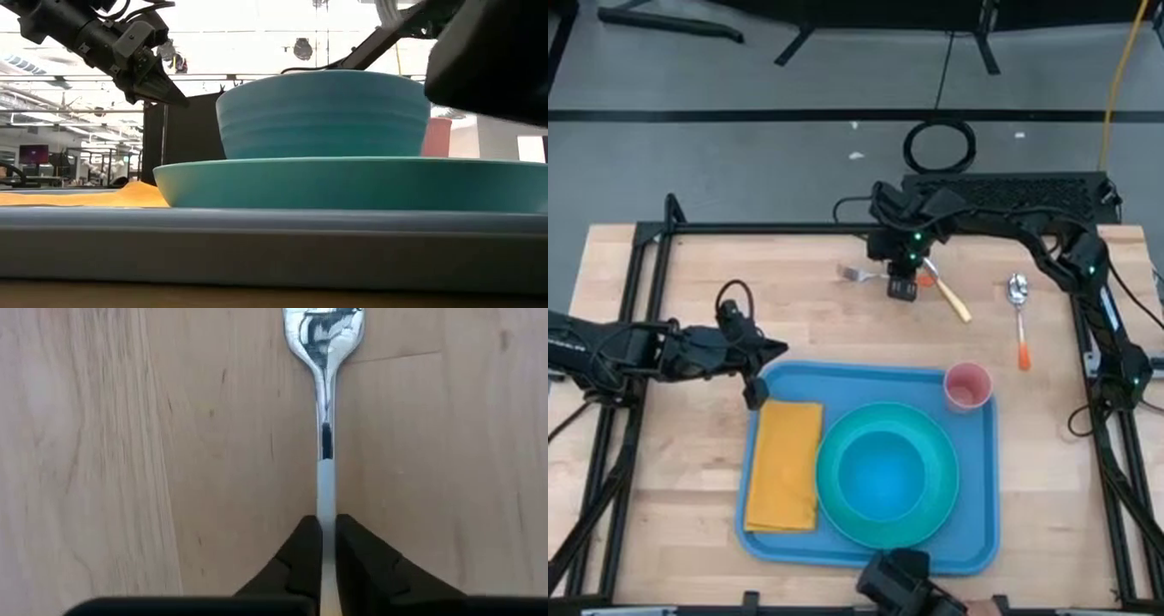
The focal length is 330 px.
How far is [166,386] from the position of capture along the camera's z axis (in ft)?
0.33

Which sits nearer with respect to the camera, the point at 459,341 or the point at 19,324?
the point at 459,341

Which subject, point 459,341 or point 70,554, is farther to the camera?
point 70,554

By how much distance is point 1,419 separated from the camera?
0.11m

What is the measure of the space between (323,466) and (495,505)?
4.9 cm

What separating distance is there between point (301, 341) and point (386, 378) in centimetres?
2.5

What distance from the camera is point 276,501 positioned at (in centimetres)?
9.6

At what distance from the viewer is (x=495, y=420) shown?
0.282ft

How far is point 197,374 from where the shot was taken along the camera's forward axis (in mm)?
98

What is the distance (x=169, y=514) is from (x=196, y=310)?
0.06 metres

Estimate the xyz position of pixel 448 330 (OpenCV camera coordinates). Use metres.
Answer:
(0.046, -0.035, 0.085)

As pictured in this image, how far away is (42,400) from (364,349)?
0.10 metres

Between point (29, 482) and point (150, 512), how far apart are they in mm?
43

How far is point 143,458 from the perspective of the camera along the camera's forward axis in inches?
4.07

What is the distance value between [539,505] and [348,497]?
0.05 m

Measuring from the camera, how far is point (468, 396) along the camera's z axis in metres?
0.09

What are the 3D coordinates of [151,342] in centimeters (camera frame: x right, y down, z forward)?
(-3.6, -3.5, 10.0)

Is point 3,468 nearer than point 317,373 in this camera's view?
No

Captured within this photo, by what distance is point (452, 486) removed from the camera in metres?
0.09

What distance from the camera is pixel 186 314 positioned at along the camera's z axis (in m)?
0.10

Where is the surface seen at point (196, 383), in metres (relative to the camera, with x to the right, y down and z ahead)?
(-0.023, -0.023, 0.098)
